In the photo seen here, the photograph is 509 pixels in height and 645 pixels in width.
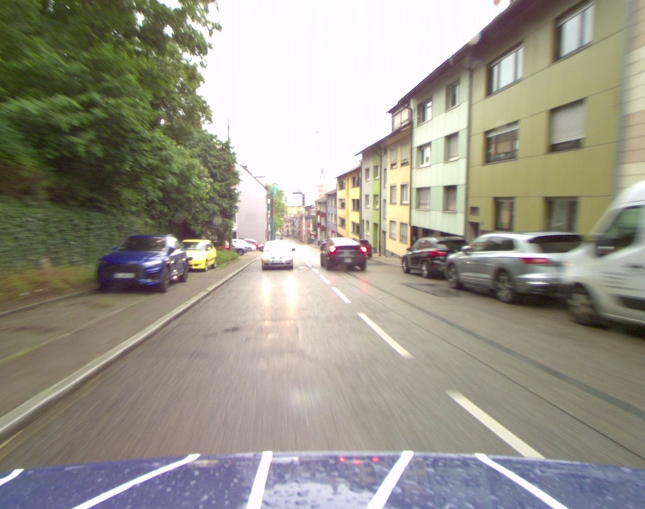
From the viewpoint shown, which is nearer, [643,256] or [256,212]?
[643,256]

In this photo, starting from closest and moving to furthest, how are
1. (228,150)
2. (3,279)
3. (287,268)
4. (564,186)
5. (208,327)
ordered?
(208,327) → (3,279) → (564,186) → (287,268) → (228,150)

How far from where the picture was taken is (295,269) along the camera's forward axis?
22.1m

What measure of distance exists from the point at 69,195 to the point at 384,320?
1039cm

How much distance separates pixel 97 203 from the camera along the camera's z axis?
49.0 ft

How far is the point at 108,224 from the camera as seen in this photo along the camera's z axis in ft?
49.0

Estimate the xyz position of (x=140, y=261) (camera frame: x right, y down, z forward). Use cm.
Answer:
(-497, 20, 1066)

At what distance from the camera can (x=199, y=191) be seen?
2170 centimetres

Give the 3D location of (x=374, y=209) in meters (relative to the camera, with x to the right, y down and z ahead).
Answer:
(4.57, -4.34, 40.37)

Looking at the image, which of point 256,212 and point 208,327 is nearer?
point 208,327

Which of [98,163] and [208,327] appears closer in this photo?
[208,327]

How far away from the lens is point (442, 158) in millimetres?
23315

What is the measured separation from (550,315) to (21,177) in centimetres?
1257

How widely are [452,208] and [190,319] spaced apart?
17.2m

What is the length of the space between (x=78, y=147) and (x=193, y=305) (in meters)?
5.26

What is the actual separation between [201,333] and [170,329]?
859mm

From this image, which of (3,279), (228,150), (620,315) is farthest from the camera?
(228,150)

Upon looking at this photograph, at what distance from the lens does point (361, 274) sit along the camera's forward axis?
62.4 feet

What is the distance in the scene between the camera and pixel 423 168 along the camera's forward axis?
86.5 feet

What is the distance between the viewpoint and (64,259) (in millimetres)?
11910

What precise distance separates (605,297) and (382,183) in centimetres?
3061

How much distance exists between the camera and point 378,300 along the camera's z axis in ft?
37.2

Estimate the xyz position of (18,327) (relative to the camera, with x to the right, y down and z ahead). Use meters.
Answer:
(-5.58, 1.34, 6.94)
